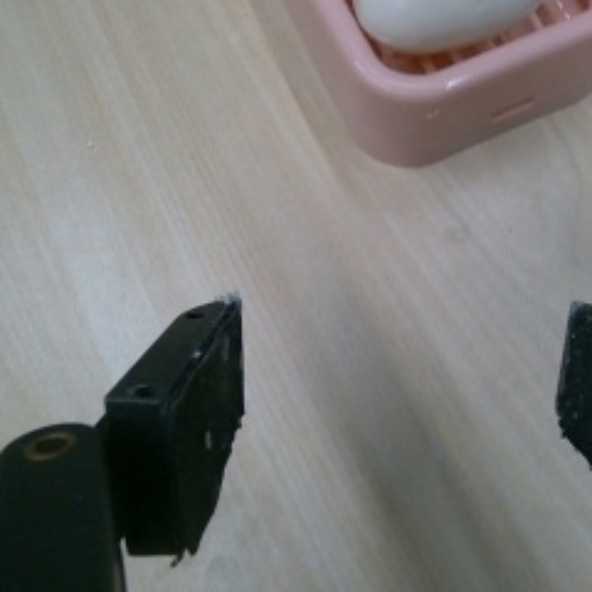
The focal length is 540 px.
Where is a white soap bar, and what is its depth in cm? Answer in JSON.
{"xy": [418, 25], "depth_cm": 13.2}
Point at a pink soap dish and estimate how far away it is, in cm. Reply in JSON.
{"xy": [420, 104], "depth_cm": 13.8}
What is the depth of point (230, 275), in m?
0.161
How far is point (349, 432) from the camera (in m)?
0.149
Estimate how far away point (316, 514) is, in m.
0.145
